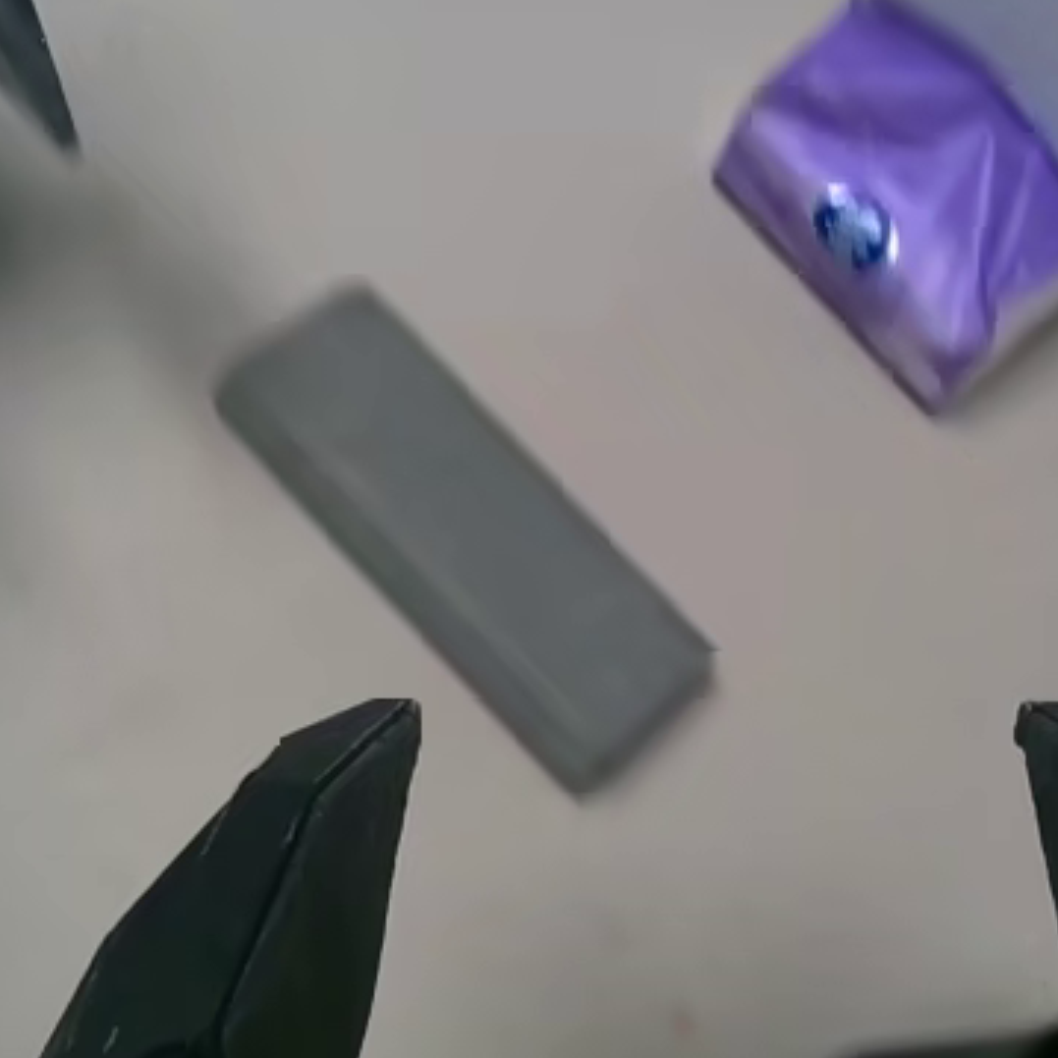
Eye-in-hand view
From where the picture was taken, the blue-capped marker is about 0.372 m away.
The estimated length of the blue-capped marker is 0.032 m.
